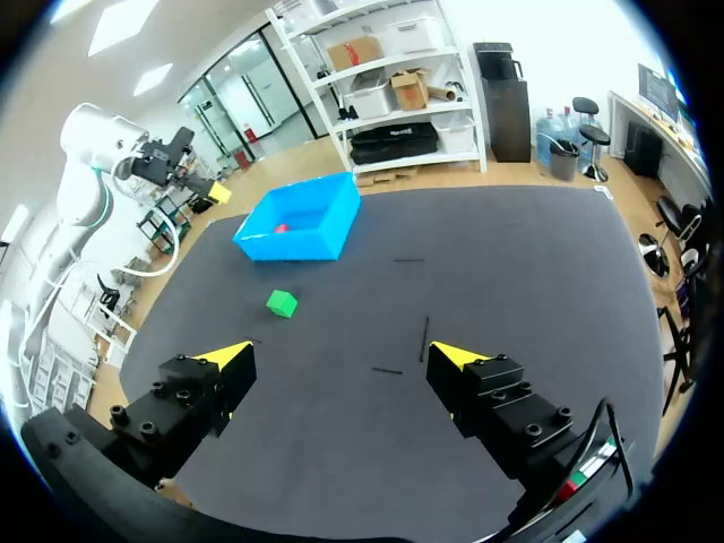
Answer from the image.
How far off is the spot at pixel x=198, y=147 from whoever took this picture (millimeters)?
3358 millimeters

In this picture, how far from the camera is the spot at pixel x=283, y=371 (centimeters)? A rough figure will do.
30 centimeters

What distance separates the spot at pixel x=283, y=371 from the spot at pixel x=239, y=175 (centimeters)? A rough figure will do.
427 centimeters

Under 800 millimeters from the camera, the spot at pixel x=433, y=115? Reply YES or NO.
NO

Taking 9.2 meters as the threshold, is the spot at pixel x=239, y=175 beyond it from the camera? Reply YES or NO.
NO

